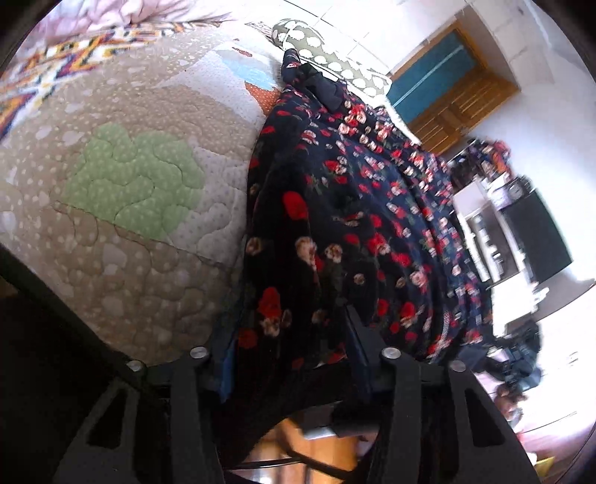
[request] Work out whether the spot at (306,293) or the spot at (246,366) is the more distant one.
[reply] The spot at (306,293).
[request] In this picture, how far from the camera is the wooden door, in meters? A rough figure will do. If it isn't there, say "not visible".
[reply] 2.12 meters.
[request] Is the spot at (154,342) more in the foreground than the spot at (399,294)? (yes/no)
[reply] Yes.
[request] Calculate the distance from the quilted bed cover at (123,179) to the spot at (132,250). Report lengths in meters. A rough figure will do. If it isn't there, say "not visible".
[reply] 0.04 meters.
